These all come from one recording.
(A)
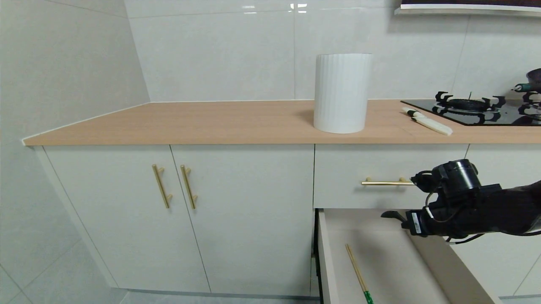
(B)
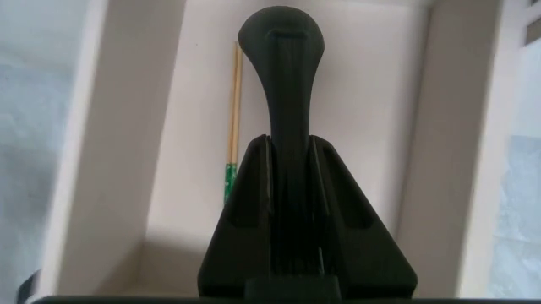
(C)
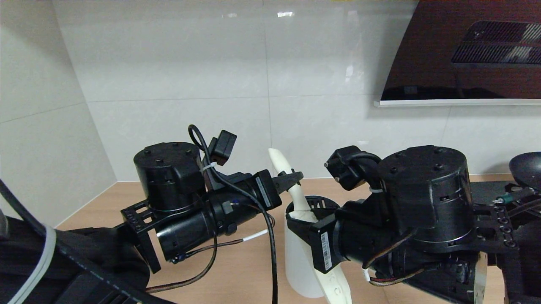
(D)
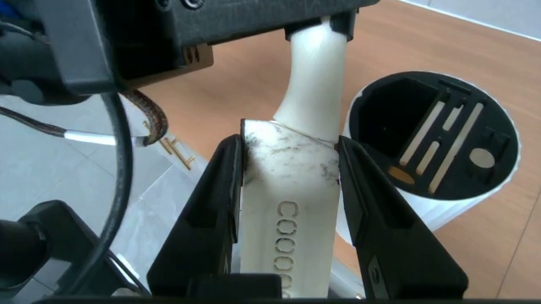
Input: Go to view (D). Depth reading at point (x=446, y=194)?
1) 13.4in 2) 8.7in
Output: 2
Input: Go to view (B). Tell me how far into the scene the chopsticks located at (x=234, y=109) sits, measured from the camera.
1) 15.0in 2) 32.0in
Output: 1
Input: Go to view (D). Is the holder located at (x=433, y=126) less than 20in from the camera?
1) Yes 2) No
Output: 1
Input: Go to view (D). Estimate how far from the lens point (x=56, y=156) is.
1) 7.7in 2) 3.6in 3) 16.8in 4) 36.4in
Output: 4
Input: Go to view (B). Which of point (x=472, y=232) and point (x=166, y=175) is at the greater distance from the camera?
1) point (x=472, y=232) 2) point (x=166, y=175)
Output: 2
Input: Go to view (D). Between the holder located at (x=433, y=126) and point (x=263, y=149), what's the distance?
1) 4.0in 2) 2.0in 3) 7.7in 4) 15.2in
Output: 3
